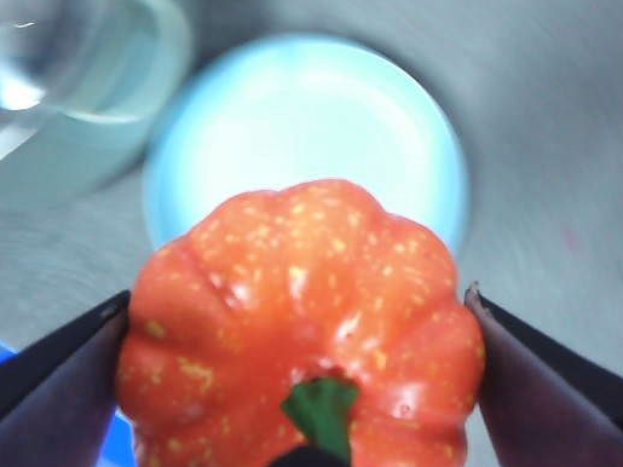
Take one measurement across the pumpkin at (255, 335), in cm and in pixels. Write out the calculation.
Real span ≈ 7.0 cm
Edges: (127, 335), (480, 335)
Span in the image = 480 − 127 = 353 px
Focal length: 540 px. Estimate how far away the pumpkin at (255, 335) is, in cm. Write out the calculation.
Distance from the camera = focal length × real span / span in the image = 540 × 7.0 / 353 = 10.7 cm
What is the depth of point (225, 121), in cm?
37.2
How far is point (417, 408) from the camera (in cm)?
9.8
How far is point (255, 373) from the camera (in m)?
0.098
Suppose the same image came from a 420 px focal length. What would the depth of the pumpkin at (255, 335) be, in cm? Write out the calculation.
Distance from the camera = focal length × real span / span in the image = 420 × 7.0 / 353 = 8.3 cm
